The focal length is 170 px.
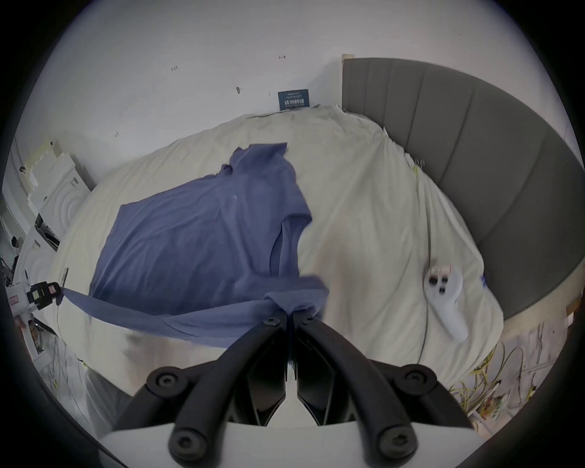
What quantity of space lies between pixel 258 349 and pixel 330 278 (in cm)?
19.4

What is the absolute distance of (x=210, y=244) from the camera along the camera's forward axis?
0.992 ft

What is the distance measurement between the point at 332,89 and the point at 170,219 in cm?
107.4

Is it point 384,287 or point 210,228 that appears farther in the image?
point 210,228

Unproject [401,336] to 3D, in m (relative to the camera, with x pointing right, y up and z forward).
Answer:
(0.150, -0.141, 0.181)

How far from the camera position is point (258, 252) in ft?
0.92

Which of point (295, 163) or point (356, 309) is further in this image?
point (295, 163)

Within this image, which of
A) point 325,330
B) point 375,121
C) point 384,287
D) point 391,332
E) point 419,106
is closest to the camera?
point 325,330

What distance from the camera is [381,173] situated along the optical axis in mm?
351

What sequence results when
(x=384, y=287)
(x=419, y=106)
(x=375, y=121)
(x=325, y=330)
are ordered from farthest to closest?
(x=375, y=121), (x=419, y=106), (x=384, y=287), (x=325, y=330)

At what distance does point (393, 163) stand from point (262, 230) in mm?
353

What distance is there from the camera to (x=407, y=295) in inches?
8.35

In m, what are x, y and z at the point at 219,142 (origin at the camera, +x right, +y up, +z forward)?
(-0.297, 0.373, 0.599)

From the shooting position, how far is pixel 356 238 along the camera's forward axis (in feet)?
0.90

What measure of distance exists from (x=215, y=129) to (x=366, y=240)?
94.2cm

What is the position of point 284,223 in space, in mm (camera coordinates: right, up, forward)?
(-14, 19, 290)

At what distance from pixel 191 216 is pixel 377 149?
19.98 inches

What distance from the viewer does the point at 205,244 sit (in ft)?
0.99

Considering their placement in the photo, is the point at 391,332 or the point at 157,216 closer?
the point at 391,332

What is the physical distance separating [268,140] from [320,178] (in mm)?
292

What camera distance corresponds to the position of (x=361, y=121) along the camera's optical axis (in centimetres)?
52.6

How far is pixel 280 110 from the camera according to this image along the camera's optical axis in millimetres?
867

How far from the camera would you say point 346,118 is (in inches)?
22.71
